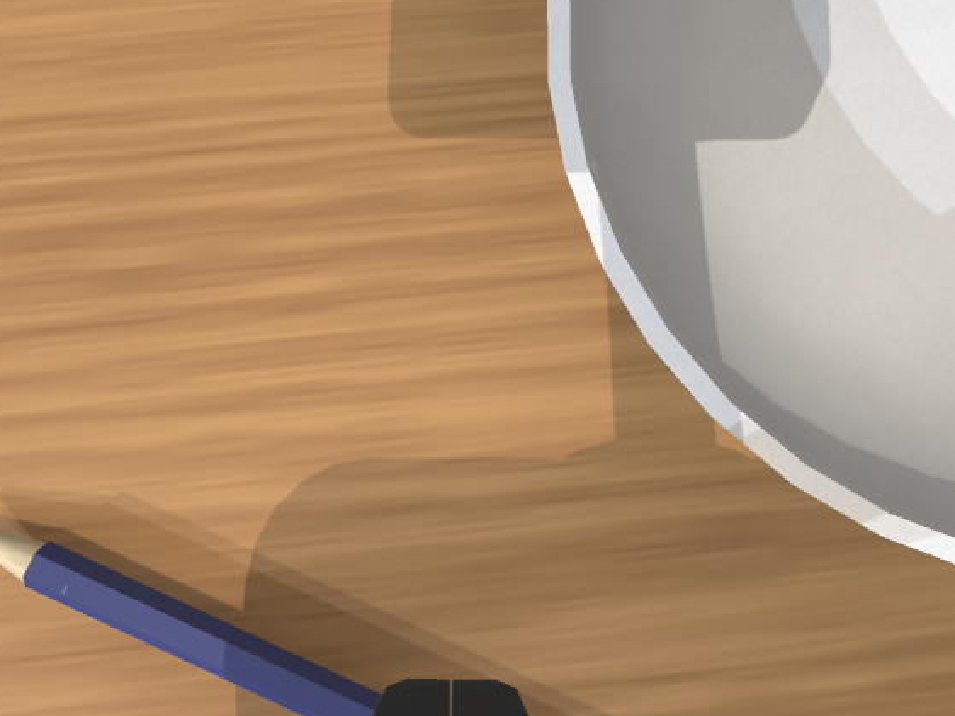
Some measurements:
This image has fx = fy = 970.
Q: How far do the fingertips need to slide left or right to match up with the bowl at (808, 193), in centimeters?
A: Right: 5.9 cm
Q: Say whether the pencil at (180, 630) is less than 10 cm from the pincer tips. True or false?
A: True
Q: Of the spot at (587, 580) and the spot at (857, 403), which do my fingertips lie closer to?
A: The spot at (587, 580)
